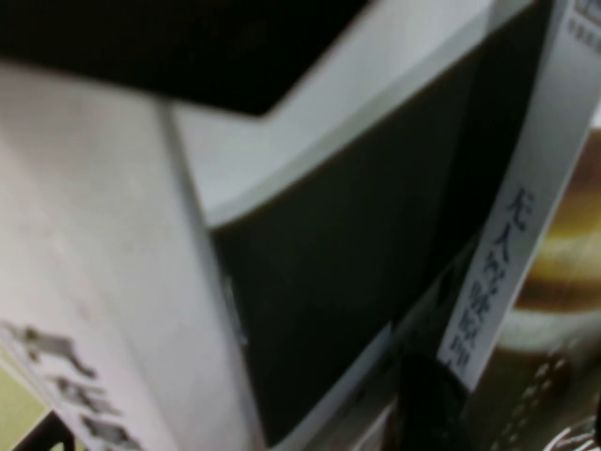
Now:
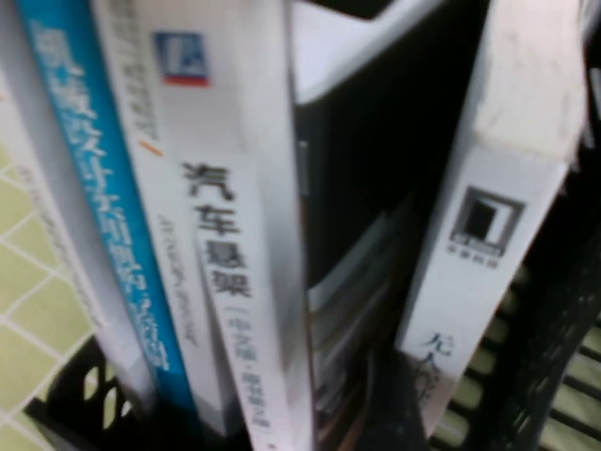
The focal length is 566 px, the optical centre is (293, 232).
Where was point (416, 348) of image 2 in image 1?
moved
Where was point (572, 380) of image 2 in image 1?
out of view
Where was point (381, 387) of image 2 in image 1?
on the gripper
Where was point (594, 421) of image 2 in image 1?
out of view
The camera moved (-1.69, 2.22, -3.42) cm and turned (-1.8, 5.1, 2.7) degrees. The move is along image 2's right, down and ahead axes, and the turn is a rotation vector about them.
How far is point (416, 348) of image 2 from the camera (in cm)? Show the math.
Match in image 1: it moved, so can't triangulate
Depth by eye: about 11.3 cm
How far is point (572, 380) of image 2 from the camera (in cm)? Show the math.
Match in image 1: out of view, so can't triangulate
Depth by eye: about 32.6 cm
